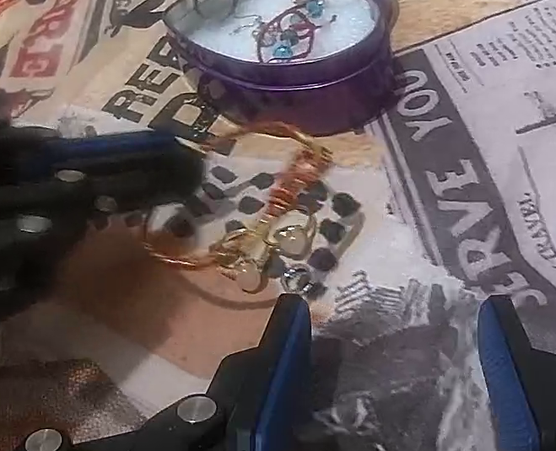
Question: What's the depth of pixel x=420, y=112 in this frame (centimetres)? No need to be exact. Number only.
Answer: 18

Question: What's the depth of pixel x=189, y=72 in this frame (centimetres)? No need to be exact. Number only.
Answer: 22

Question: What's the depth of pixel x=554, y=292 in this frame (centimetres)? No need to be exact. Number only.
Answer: 13

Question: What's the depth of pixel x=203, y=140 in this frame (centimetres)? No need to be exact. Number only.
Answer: 21

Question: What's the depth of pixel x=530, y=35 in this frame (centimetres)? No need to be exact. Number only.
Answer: 18

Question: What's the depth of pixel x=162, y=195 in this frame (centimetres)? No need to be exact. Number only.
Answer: 17

